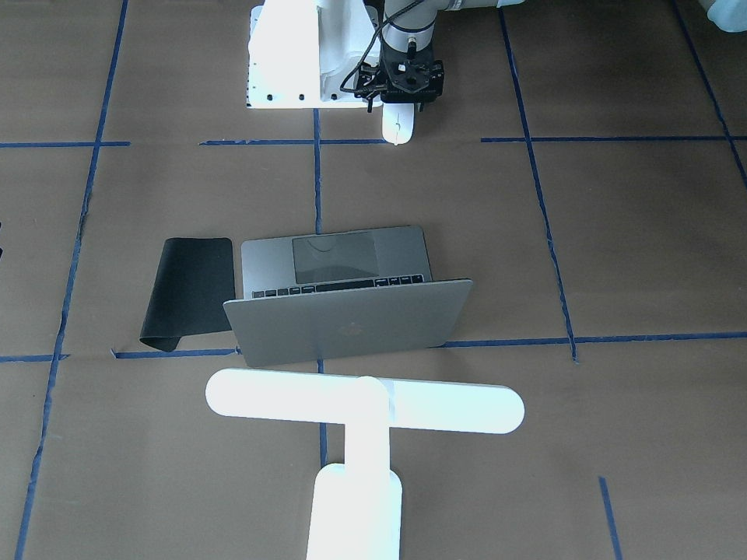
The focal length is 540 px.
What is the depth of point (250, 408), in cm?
46.1
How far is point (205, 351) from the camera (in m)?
0.82
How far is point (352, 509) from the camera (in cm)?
42.1
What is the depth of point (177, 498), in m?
0.74
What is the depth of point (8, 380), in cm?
79.4
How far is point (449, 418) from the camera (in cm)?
46.2
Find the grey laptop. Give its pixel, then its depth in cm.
(341, 297), 65.3 cm
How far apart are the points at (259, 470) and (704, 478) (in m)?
0.64
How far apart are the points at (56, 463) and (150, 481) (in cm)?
13.6
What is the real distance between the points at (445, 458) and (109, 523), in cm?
47.0
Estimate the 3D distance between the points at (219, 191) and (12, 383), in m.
0.43
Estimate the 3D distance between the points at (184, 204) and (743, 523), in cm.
98.3
